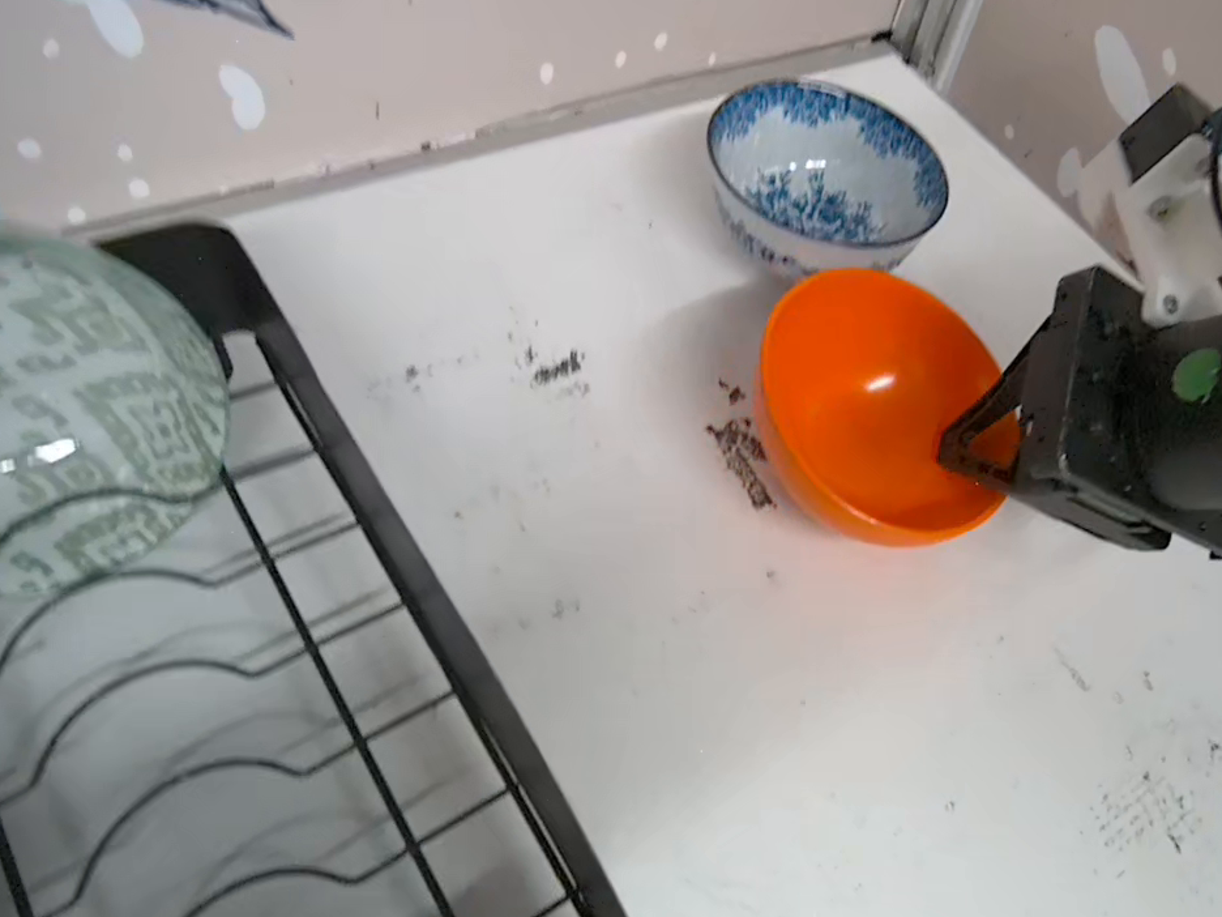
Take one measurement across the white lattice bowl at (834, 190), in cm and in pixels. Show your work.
Actual span ≈ 11.4 cm
Edges: (714, 184), (942, 166)
Apparent span = √((942 - 714)² + (184 - 166)²) = 229 px
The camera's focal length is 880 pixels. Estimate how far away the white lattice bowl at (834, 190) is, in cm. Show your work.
Distance = focal length × actual span / apparent span = 880 × 11.4 / 229 = 43.8 cm
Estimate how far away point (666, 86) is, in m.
0.558
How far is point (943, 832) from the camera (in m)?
0.318
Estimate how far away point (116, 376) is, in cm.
30.4
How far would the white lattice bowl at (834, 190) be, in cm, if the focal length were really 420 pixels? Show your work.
Distance = focal length × actual span / apparent span = 420 × 11.4 / 229 = 20.9 cm
